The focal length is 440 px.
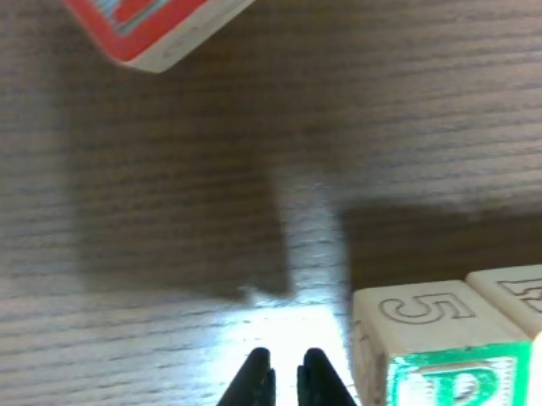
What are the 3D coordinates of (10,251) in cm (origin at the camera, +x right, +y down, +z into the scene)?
(-6.0, 1.1, 10.3)

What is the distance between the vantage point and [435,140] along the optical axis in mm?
104

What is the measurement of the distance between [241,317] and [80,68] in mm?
68

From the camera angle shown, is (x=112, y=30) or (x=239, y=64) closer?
(x=112, y=30)

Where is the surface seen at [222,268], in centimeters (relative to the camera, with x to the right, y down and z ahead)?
(-1.2, 1.6, 10.7)

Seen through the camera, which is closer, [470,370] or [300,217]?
[470,370]

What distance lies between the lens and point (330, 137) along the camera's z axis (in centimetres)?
10.2

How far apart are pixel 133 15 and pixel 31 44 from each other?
0.041 m

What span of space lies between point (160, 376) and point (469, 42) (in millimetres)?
110

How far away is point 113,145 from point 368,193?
0.060 meters

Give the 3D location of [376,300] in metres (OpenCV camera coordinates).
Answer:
(0.026, 0.024, 0.105)

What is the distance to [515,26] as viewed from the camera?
99 mm

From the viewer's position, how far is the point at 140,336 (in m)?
0.110

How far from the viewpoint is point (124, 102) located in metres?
0.097

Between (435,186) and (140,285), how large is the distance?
0.076 metres

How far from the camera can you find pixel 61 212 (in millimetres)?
101

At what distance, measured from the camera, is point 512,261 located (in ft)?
0.371

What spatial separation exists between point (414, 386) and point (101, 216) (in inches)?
3.03

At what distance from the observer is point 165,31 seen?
0.067m

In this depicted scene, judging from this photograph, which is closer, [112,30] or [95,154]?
[112,30]

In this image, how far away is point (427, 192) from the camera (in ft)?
0.351
